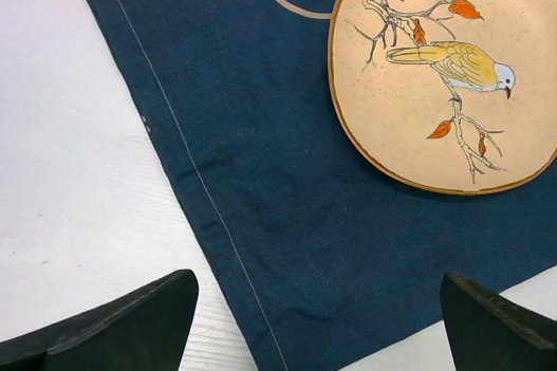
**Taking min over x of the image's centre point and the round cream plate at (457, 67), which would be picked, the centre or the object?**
The centre

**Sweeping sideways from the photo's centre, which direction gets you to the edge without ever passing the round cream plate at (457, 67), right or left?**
Left

